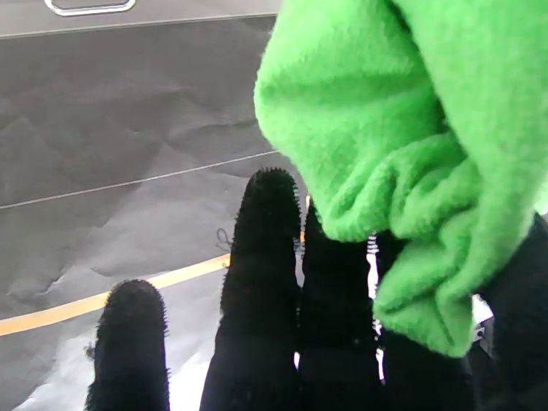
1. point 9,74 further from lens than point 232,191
Nope.
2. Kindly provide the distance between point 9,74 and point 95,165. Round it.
They're about 0.12 metres apart.
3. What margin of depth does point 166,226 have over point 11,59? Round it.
0.10 metres.
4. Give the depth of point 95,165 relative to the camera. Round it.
Close to 0.50 metres.
